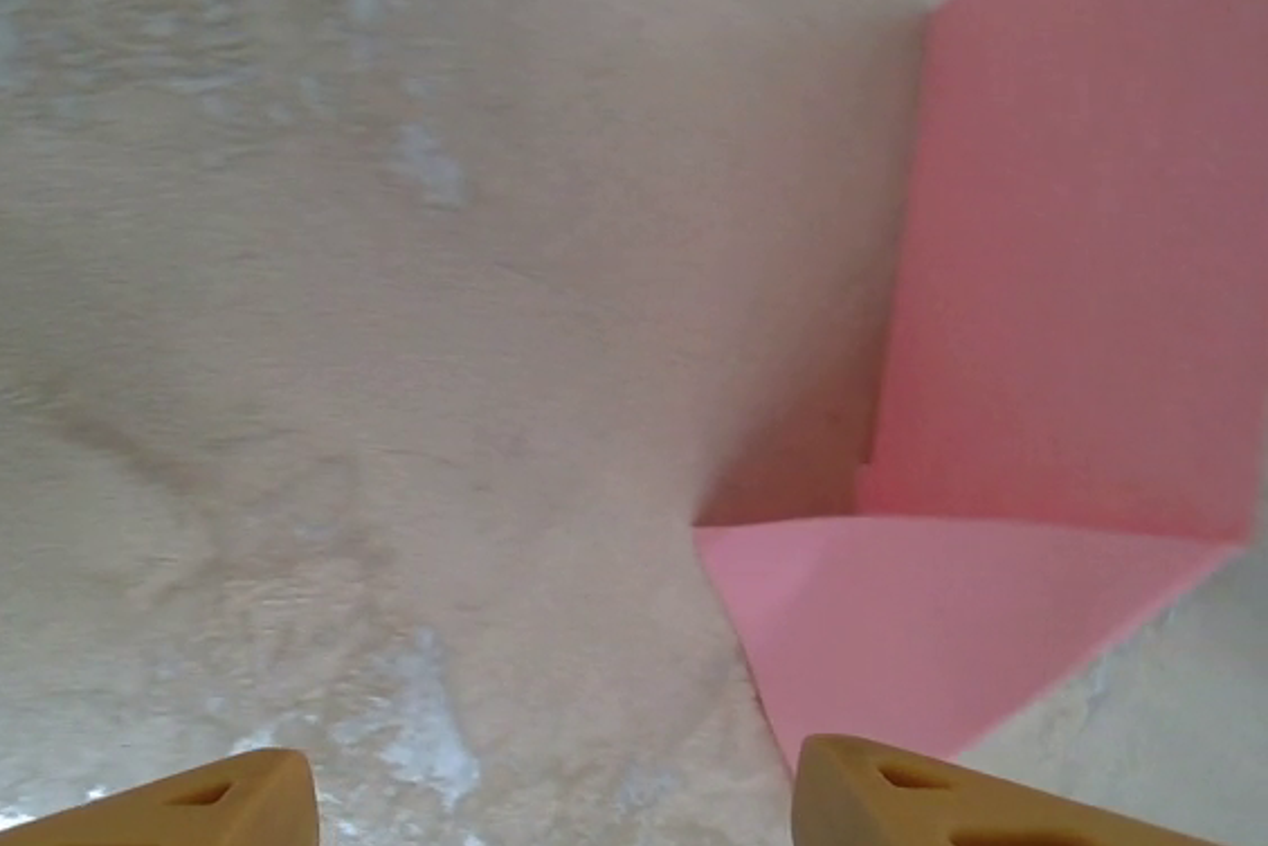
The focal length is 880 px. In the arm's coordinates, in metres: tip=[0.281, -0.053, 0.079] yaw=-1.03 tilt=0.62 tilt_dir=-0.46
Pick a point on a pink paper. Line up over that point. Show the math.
Pink paper: pixel (1066, 329)
Going straight down, the gripper lands at: (350, 613)
Gap right in the image ≈ 0.110 m
Gap up in the image ≈ 0.048 m
Image right, in the arm's axes = (cos(yaw), sin(yaw)) = (cos(-1.03), sin(-1.03)) = (0.515, -0.857)
Image up, in the arm's axes = (-sin(yaw), cos(yaw)) = (0.857, 0.515)
Move = gap right × image right + gap up × image up = 0.110 × (0.515, -0.857) + 0.048 × (0.857, 0.515) = (0.098, -0.070) m
Goal = tip + move = (0.281, -0.053) + (0.098, -0.070) = (0.379, -0.123) m
Length of the move = √(0.098² + (-0.070)²) = 0.120 m
Already lined up (within 0.02 m)? 0.120 ≥ 0.02, so no
